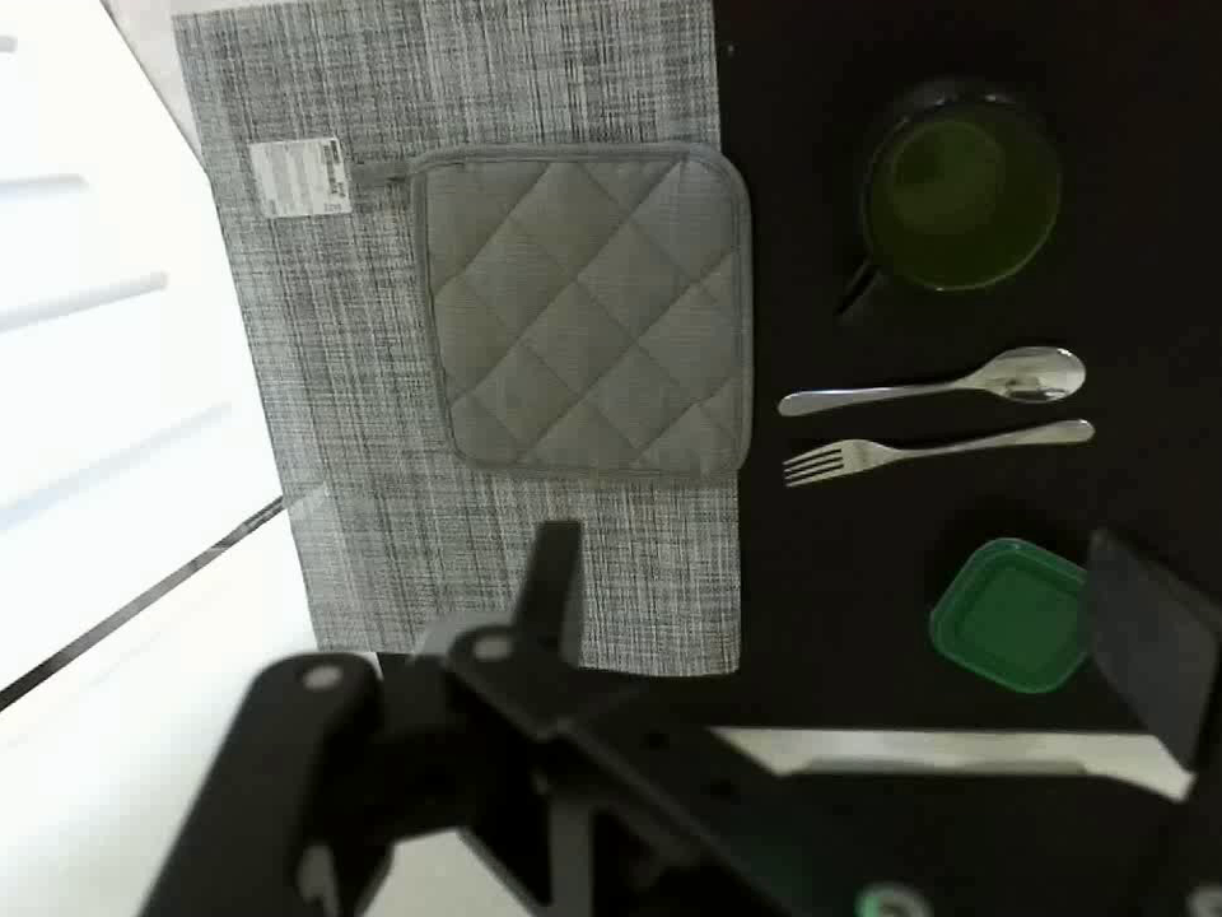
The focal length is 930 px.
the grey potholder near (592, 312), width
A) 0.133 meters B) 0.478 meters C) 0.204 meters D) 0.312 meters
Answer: C) 0.204 meters
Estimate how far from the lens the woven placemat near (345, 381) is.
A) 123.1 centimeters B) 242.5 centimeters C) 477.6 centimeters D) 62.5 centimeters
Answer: D) 62.5 centimeters
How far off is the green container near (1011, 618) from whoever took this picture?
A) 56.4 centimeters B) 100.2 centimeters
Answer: A) 56.4 centimeters
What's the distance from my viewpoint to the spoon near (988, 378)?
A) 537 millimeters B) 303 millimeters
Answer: A) 537 millimeters
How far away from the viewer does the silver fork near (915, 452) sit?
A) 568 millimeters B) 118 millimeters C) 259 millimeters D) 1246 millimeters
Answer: A) 568 millimeters
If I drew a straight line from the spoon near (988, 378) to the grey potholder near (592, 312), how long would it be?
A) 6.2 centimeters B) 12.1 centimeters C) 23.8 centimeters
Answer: C) 23.8 centimeters
